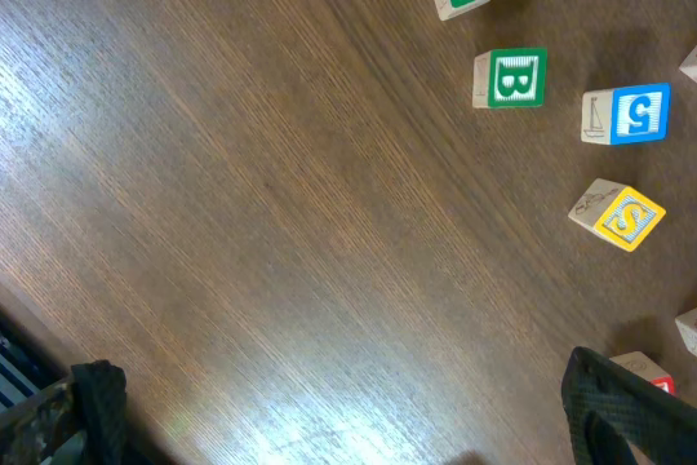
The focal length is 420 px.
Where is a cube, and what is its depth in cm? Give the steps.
Pixel: (616, 212)
Endpoints: (601, 237), (633, 189)
Span in the image = √((633 - 601)² + (237 - 189)²) = 58 px
True span ≈ 3.2 cm
Distance from the camera = focal length × true span / span in the image = 420 × 3.2 / 58 = 23.2 cm
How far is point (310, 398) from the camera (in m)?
0.323
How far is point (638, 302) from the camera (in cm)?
29.0
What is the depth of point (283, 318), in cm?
30.5
